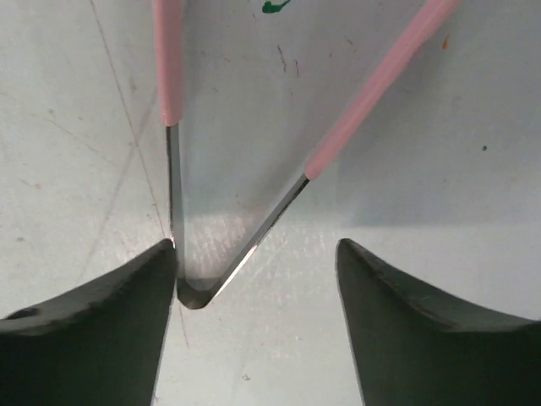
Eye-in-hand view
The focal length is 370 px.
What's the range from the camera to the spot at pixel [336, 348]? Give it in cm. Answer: 18.9 centimeters
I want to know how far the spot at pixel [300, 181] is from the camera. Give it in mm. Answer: 157 millimeters
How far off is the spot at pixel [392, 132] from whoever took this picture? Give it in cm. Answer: 14.7 centimeters
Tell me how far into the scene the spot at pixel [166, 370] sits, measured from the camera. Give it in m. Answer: 0.203 meters
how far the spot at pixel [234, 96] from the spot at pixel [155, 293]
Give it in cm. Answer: 8.1 centimeters
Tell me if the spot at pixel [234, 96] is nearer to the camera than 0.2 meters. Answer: yes
